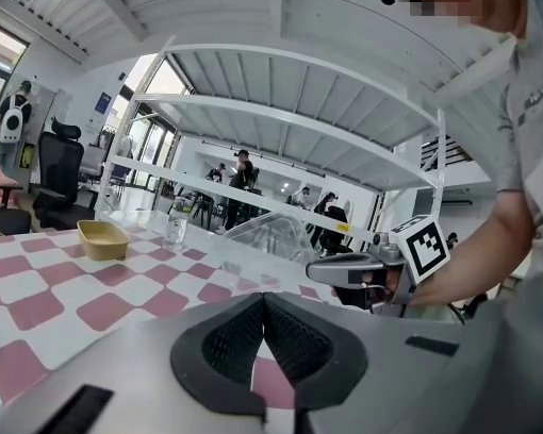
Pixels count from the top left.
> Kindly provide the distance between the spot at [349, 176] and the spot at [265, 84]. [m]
About 0.97 m.
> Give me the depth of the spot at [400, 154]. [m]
About 1.19 m.
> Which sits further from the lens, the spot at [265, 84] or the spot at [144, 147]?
The spot at [144, 147].
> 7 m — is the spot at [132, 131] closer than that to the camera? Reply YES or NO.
YES.
